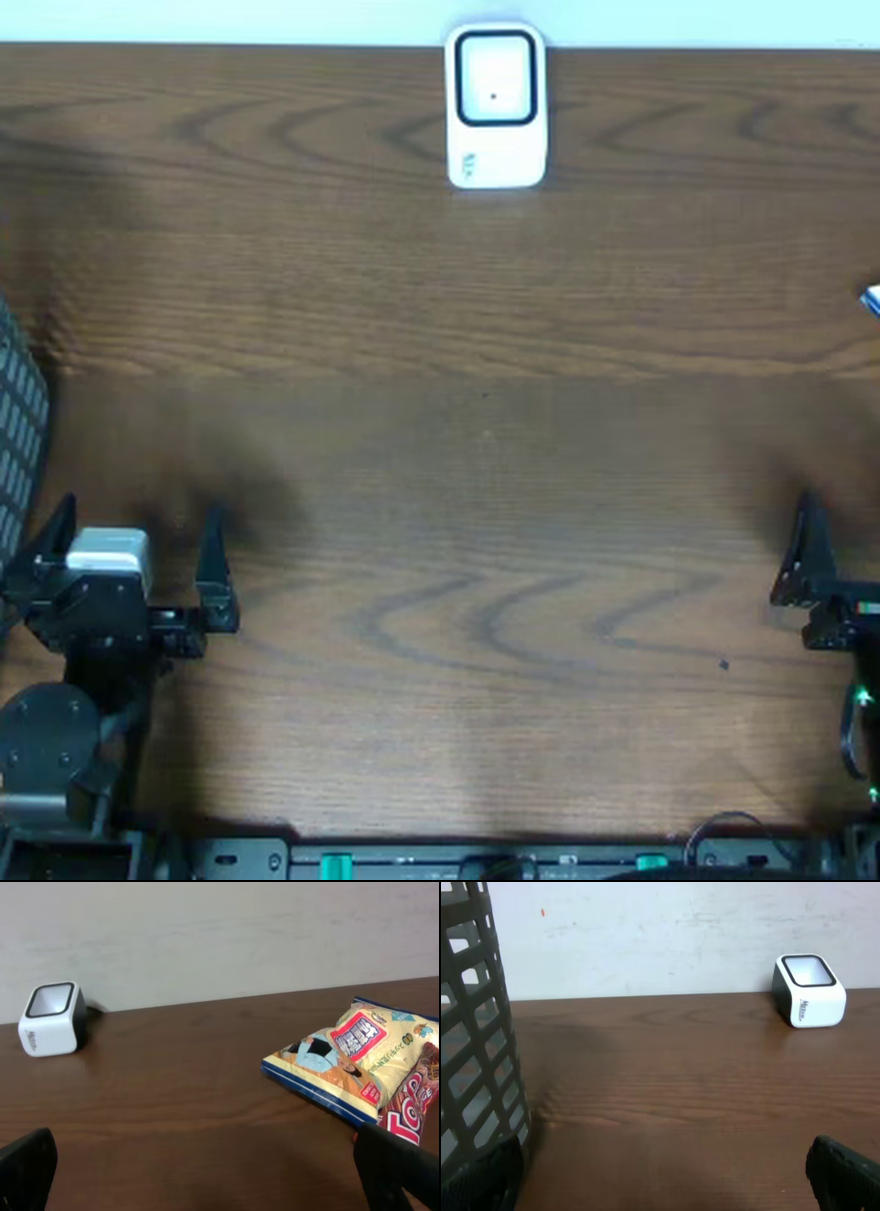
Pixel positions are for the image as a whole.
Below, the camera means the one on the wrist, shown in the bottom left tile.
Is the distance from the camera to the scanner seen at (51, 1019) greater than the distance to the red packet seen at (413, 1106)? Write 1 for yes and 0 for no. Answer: 1
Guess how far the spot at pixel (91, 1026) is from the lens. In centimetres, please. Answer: approximately 56.8 cm
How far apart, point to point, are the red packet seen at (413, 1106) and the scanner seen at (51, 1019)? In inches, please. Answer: approximately 19.4 in
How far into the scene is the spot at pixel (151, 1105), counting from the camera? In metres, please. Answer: approximately 0.363 m
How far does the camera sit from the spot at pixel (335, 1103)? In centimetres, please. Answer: approximately 30.9 cm
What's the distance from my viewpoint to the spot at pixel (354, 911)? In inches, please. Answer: approximately 22.6 in
